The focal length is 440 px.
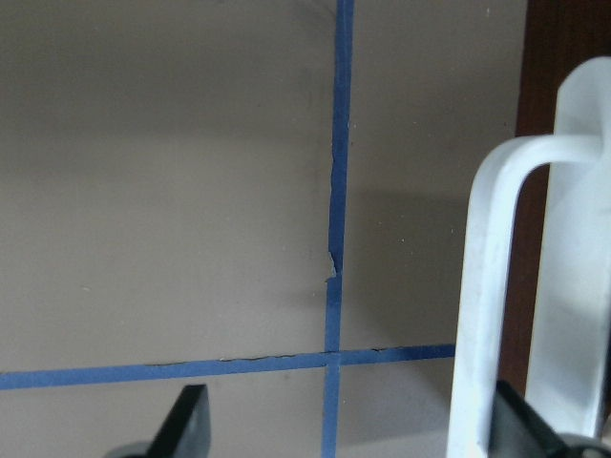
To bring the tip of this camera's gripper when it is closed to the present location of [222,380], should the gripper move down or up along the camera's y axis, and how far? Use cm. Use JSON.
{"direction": "down", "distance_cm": 3.5}

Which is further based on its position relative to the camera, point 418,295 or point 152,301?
point 418,295

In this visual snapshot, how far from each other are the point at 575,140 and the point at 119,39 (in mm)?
214

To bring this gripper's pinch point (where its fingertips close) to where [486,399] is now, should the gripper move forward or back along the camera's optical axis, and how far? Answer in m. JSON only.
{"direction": "back", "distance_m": 0.022}

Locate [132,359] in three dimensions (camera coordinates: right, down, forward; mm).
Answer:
(-105, 78, 259)

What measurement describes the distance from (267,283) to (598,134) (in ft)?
0.601

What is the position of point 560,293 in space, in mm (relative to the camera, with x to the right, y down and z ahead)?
(92, 25, 162)

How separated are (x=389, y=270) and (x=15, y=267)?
214mm

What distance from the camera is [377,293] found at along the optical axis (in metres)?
0.284

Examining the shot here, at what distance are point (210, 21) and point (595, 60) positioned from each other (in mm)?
180

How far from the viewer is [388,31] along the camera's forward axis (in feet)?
0.834

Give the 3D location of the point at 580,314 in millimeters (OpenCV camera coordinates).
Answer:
(96, 32, 157)

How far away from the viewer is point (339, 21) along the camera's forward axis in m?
0.247

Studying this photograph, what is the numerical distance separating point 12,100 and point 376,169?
198 millimetres

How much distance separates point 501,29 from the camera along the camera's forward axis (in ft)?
0.881

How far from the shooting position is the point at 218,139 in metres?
0.245

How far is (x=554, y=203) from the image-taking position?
16.3 cm

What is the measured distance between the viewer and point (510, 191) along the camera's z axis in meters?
0.143

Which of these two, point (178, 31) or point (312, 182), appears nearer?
point (178, 31)

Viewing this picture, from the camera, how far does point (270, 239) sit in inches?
10.33

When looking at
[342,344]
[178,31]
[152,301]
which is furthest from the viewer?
[342,344]

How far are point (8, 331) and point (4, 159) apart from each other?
94mm

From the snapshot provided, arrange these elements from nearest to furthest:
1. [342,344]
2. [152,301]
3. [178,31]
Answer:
[178,31], [152,301], [342,344]

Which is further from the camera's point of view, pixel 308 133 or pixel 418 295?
pixel 418 295

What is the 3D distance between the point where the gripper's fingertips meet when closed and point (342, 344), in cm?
12.8

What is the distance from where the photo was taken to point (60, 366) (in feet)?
0.822

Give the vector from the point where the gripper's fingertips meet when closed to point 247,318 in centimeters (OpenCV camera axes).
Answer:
(-4.9, -0.4, 10.9)
